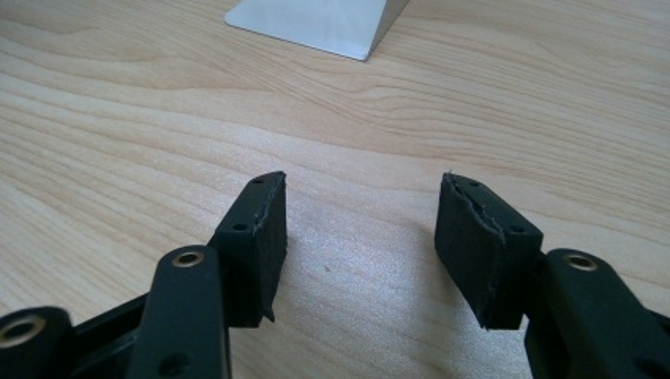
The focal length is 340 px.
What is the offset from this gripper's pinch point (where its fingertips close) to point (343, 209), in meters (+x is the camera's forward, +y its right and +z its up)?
(0.003, -0.006, 0.000)

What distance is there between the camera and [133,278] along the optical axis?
0.101 meters

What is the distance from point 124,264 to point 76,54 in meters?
0.122

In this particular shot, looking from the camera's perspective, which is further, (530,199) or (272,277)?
(530,199)

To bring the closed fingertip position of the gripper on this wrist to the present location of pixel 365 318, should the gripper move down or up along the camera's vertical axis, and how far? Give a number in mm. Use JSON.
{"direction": "down", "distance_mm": 29}

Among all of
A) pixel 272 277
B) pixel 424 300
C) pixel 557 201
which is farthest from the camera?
pixel 557 201

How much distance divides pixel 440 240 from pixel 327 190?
4.1 cm

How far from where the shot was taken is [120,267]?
0.337 feet

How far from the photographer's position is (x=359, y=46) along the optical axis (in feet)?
0.548

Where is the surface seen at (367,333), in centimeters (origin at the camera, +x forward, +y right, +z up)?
(9.3, 0.9, -3.9)

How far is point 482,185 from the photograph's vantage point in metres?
0.086

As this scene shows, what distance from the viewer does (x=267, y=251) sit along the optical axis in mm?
75

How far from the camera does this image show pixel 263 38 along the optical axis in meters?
0.172

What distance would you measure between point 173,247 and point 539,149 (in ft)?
0.449

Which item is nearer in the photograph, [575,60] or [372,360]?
[372,360]

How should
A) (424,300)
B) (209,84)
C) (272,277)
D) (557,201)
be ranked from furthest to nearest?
(209,84), (557,201), (424,300), (272,277)

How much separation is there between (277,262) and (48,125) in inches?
4.77

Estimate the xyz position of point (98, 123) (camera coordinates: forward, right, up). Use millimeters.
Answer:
(137, -94, 26)

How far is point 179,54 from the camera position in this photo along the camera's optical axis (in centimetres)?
16.4

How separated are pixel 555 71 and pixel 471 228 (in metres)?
0.129

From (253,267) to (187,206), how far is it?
2.31 inches

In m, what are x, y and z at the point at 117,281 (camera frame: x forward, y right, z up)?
(0.100, -0.064, -0.027)

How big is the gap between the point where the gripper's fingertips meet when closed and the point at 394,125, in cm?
4.4

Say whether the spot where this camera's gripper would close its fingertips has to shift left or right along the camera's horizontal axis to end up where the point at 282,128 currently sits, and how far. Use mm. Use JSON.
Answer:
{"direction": "left", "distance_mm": 30}

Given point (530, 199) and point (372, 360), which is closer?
point (372, 360)

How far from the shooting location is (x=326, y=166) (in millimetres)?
126

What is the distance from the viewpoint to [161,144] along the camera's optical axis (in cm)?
13.1
